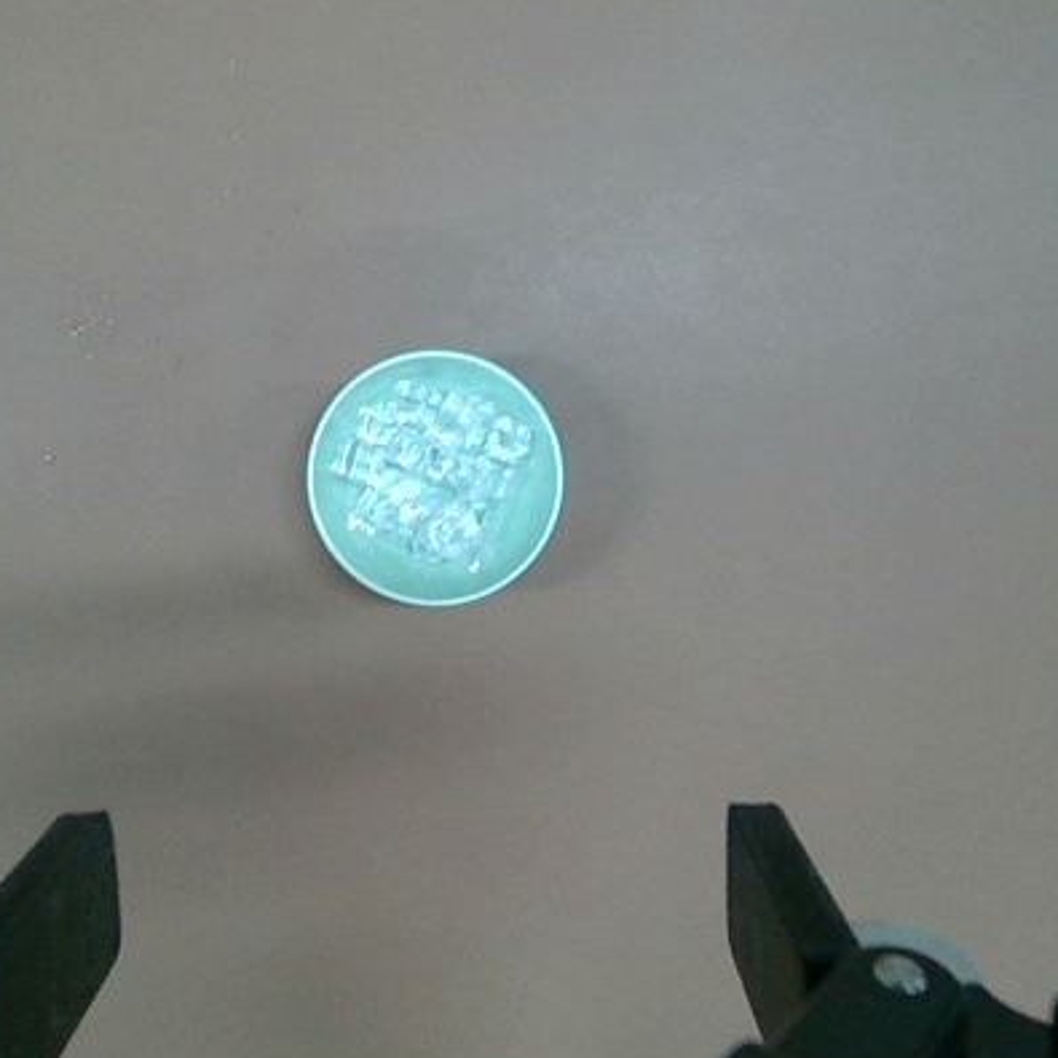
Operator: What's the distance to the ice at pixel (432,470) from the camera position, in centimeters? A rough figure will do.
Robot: 57 cm, roughly.
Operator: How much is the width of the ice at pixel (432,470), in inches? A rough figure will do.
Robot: I'd say 4 in.
